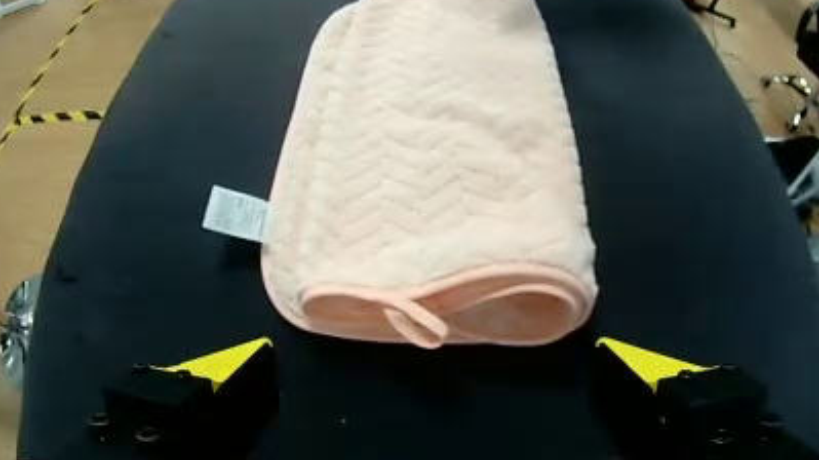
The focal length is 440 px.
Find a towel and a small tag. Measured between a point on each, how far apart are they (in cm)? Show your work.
Towel: at (425, 226), depth ≈ 24.0 cm
Small tag: at (239, 216), depth ≈ 26.9 cm
Gap across the image ≈ 12.4 cm
Depth gap = 26.9 - 24.0 = 2.9 cm
Straight-line distance = √(gap across the image² + depth gap²) = √(12.4² + 2.9²) = 12.7 cm
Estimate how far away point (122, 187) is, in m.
0.285
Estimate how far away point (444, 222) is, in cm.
24.1
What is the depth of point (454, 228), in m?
0.237
